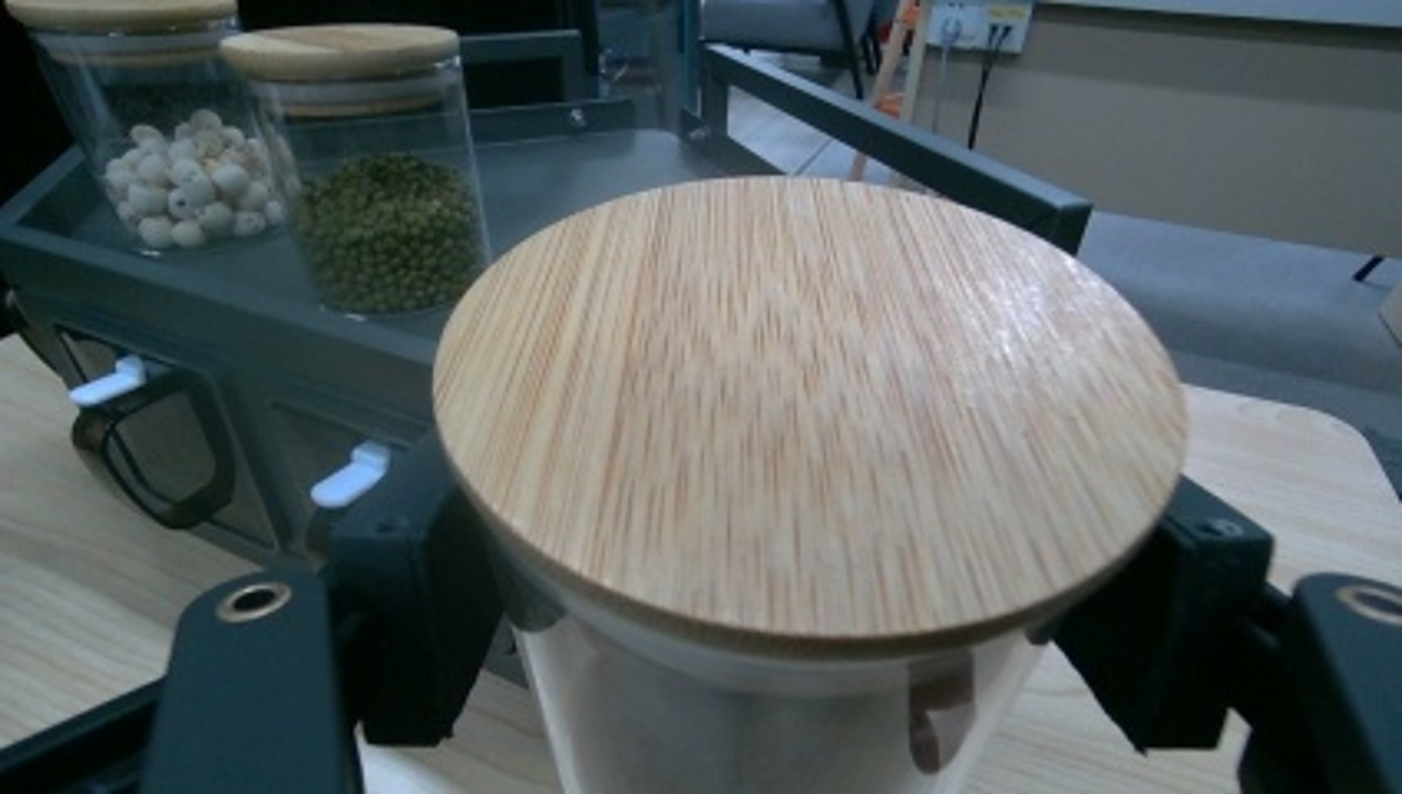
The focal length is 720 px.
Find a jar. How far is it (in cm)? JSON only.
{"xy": [358, 94], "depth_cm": 21.2}
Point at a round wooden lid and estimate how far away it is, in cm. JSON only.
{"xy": [322, 51], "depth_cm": 20.6}
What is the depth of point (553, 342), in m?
0.071
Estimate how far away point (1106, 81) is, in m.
1.379
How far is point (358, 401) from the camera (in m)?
0.204
